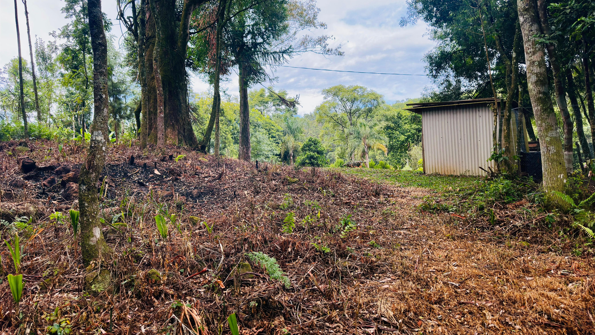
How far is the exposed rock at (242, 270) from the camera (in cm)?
252.1
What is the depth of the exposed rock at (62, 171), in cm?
499.2
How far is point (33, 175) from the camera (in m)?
4.789
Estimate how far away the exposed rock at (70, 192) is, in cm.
422.3
